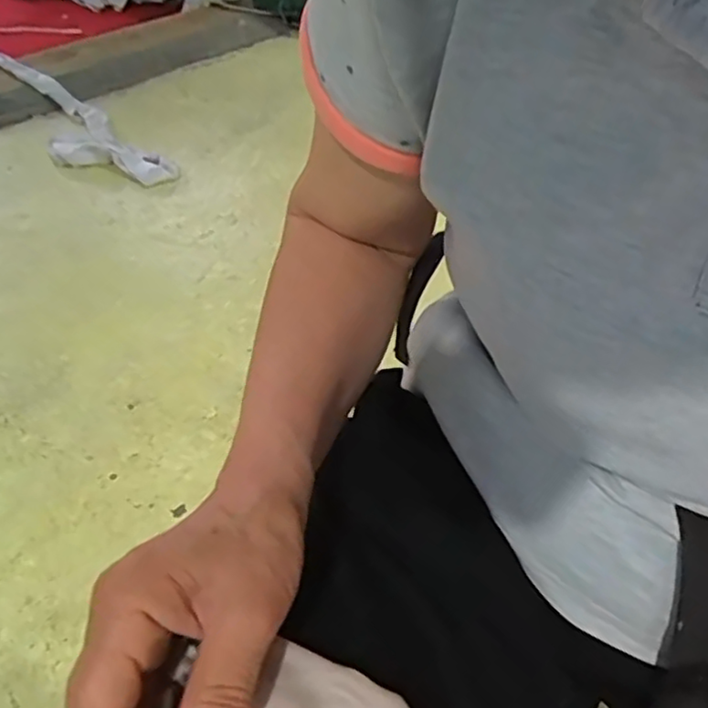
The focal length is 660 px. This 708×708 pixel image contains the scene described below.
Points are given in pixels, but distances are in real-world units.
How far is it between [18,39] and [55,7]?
28.4 centimetres

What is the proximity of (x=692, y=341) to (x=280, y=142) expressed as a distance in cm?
152.4

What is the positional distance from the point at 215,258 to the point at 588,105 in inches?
44.82

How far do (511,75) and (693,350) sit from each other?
10.9 centimetres

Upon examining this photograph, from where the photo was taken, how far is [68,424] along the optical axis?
0.972 m

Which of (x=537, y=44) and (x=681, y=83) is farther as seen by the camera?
(x=537, y=44)

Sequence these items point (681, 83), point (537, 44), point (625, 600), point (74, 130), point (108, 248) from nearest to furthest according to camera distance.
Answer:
point (681, 83) → point (537, 44) → point (625, 600) → point (108, 248) → point (74, 130)

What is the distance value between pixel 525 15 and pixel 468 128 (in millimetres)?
41

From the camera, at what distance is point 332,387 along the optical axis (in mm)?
348

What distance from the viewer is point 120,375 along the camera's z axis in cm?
105.1

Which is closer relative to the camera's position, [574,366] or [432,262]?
[574,366]

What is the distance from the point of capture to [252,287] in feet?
3.964

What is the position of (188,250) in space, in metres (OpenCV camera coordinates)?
(-0.321, -0.200, 1.301)

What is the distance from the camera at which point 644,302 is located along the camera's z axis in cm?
21.5

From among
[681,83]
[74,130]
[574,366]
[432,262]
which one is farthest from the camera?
[74,130]

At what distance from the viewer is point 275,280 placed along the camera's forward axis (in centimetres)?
40.2

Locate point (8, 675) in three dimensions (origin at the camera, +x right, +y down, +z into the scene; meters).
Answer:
(-0.376, 0.351, 0.726)

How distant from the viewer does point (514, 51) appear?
0.704 ft

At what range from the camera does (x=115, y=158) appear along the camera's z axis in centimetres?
150.2

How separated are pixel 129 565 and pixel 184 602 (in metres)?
0.025

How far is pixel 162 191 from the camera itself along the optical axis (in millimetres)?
1433

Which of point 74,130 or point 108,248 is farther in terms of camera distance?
point 74,130

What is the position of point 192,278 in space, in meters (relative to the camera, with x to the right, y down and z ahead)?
(-0.299, -0.140, 1.237)
